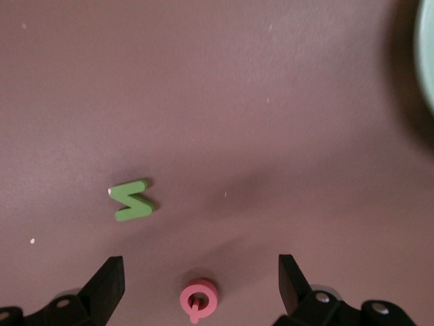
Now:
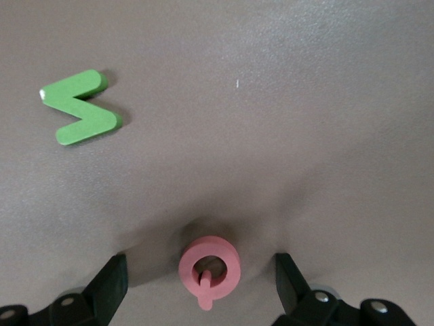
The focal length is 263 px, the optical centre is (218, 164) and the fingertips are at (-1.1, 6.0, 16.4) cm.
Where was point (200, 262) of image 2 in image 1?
[193, 295]
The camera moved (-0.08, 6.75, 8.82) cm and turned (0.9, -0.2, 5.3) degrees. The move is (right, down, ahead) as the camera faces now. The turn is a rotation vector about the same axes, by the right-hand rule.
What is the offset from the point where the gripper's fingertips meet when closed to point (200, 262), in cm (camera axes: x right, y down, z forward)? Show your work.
Same point in image 1: (193, 295)
Lens distortion: small
Corrected for the turn = (193, 295) rotated by (-0.9, 0.2, -5.3) degrees = (206, 302)
Disparity in y = 302 - 262 = 40 px
Pixels from centre = 302 - 164 = 138 px
Depth = (focal length × move down - pixels from centre × move ahead) / disparity = (263 × 6.75 - 138 × 8.82) / 40 = (1775.25 - 1217.16) / 40 = 558.09 / 40 = 14.0 cm
Right of the camera = (x - centre x) × depth / focal length = (200 - 218) × 14.0 / 263 = -1.0 cm
Down from the camera = (y - centre y) × depth / focal length = (262 - 164) × 14.0 / 263 = 5.2 cm
Offset = (right, down, depth) - fingertips = (-1.0, 5.2, 14.0) - (-1.1, 6.0, 16.4) = (0.1, -0.8, -2.4) cm
Would the fingertips close on that exact spot? yes
